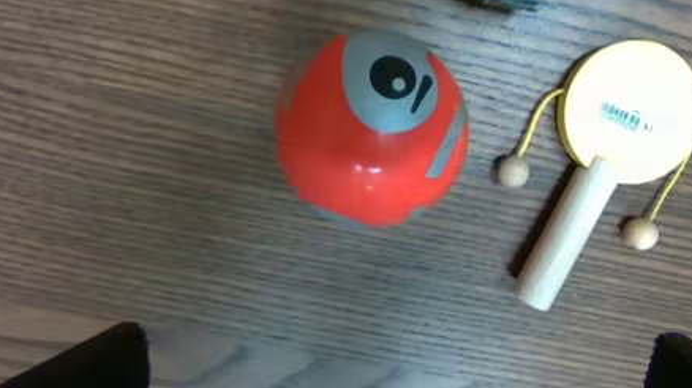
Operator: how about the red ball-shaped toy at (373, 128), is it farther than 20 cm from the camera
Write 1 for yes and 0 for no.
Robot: 0
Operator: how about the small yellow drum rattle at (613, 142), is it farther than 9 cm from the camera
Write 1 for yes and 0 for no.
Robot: 1
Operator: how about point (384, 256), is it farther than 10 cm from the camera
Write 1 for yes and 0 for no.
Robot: 1
